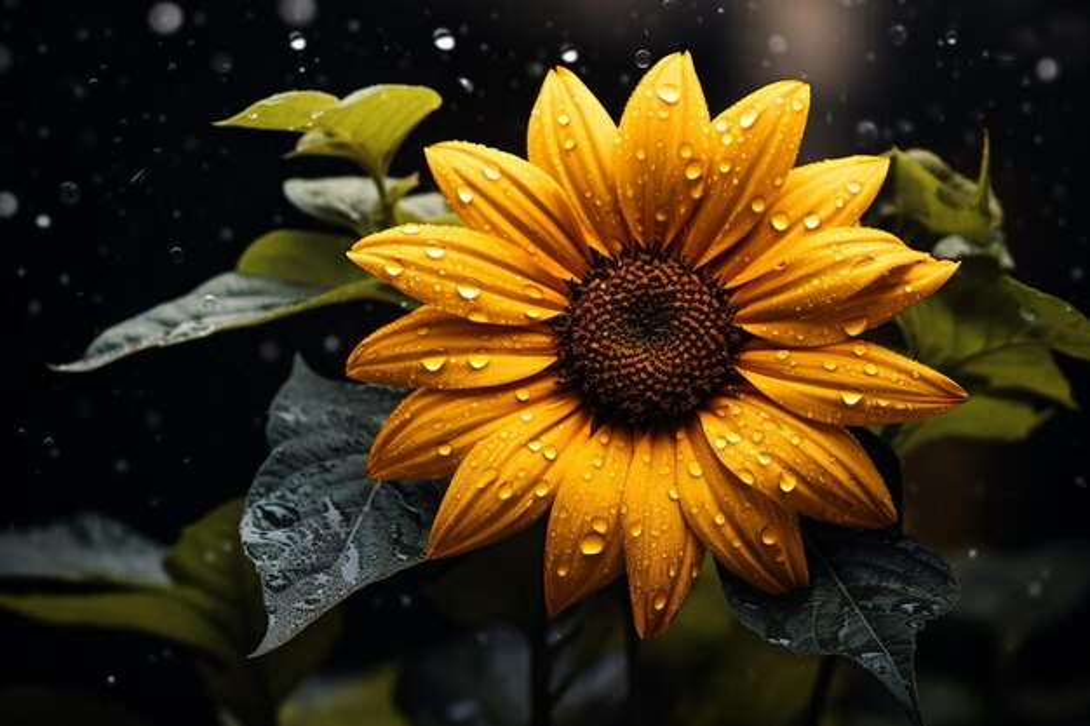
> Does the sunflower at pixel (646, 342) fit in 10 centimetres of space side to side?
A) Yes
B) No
B) No
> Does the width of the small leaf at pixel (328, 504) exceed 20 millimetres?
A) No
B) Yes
B) Yes
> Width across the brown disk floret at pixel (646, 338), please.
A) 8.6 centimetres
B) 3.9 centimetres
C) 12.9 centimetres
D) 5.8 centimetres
B) 3.9 centimetres
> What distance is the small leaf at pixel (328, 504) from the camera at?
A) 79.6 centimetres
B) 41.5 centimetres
B) 41.5 centimetres
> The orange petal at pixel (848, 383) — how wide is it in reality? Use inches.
0.7 inches
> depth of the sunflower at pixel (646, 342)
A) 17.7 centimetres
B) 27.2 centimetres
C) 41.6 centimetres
C) 41.6 centimetres
